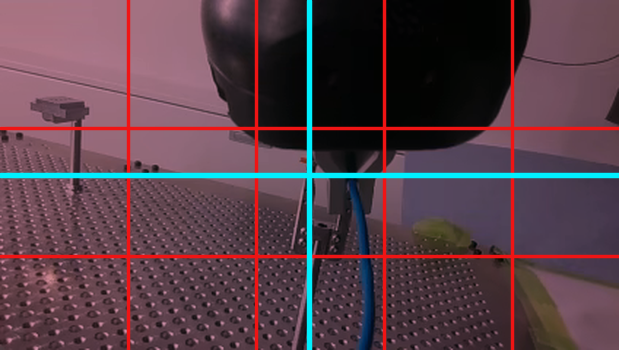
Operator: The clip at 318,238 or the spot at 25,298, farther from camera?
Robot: spot at 25,298
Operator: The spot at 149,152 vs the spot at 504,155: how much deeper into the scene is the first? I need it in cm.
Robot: 17.7
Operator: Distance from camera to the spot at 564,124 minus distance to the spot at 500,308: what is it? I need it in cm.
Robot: 72.1
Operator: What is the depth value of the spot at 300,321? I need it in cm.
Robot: 28.4
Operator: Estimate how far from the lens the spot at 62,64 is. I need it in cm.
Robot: 132.4
